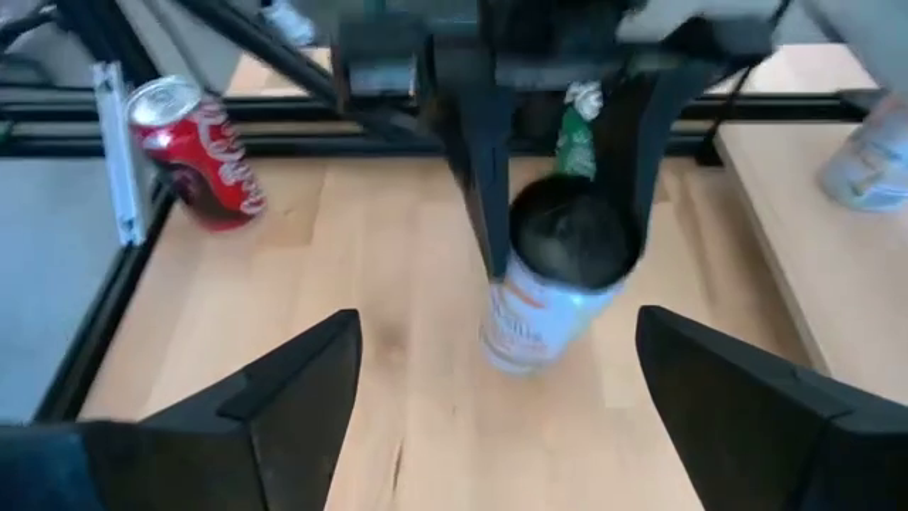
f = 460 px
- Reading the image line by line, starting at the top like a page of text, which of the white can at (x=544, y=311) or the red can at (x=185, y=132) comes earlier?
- The red can
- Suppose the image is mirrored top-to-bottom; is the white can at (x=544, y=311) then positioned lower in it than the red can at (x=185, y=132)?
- No
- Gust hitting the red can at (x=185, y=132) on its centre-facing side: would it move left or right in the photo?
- Left
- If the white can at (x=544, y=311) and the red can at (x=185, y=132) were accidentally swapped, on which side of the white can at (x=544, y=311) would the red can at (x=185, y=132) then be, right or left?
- Right
